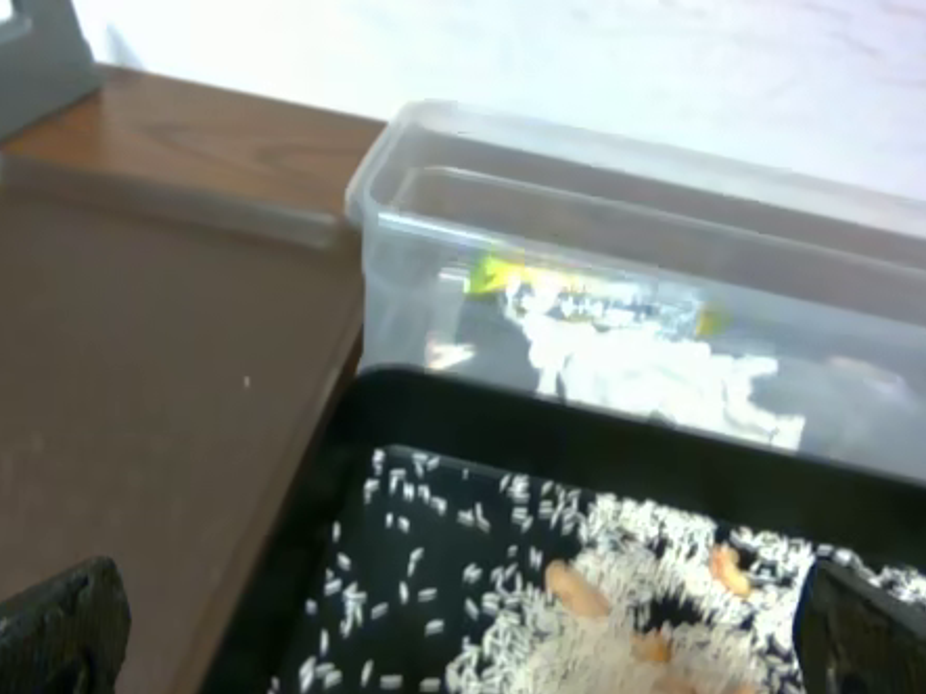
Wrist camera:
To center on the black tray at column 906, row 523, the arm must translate right.
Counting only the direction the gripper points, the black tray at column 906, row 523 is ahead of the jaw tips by 15.4 centimeters.
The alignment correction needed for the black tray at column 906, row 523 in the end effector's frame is 18.5 centimeters right and 9.9 centimeters down.
